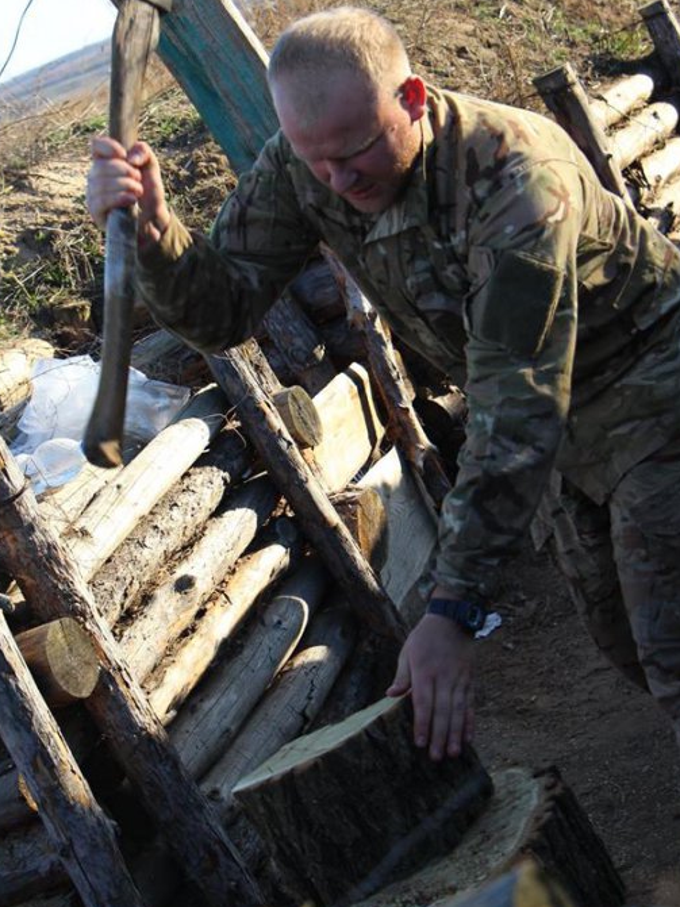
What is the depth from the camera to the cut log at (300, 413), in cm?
585.2
